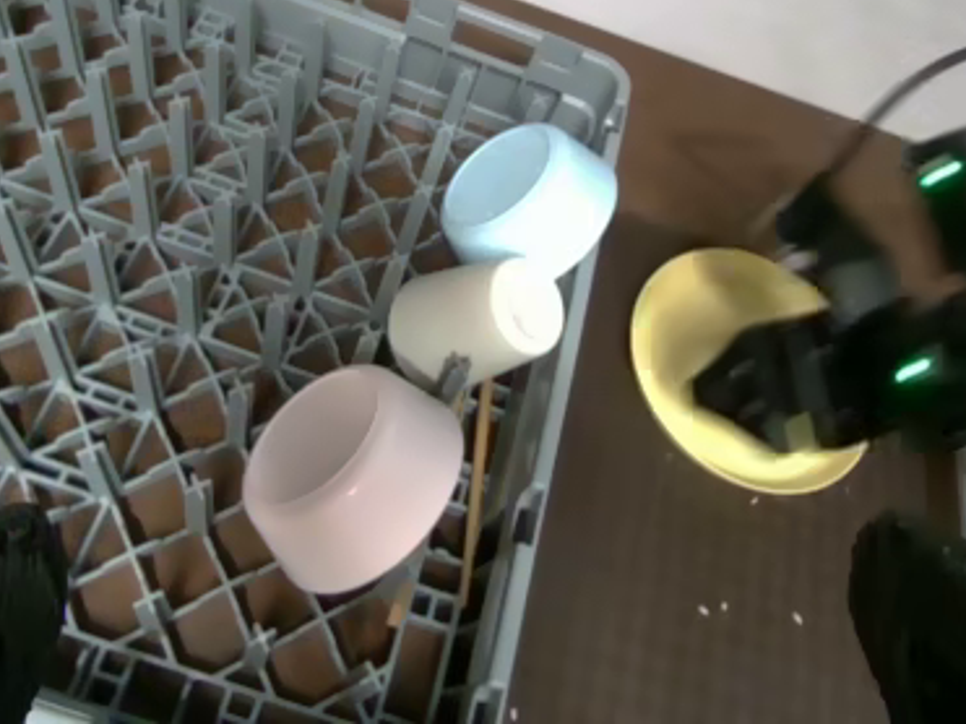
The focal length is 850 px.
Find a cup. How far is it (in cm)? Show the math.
Location: (352, 467)
Endpoints: (273, 552), (430, 396)
Size in pixels = sqrt((430 - 273)^2 + (552 - 396)^2) = 221 px
Physical size: about 10.7 cm
Depth = focal length * physical size / size in pixels = 850 * 10.7 / 221 = 41.2 cm
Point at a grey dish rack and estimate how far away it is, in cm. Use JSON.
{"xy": [74, 230], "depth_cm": 54.8}
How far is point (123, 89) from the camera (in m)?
0.619
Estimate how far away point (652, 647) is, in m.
0.499
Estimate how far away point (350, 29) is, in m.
0.635
